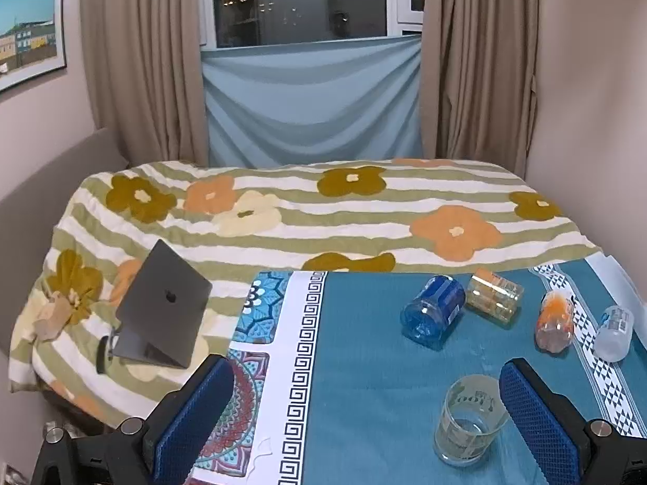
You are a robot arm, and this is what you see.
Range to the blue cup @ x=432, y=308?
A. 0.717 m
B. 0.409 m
B
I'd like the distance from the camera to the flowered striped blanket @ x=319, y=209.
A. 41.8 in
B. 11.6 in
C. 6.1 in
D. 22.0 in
A
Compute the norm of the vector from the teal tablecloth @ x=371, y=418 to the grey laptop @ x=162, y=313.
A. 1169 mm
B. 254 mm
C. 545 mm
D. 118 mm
C
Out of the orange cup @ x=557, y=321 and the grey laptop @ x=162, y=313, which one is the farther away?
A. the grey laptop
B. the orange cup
A
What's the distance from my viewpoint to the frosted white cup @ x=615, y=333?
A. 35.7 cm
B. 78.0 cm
A
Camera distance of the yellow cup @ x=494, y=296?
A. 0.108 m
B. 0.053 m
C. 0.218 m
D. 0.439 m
D
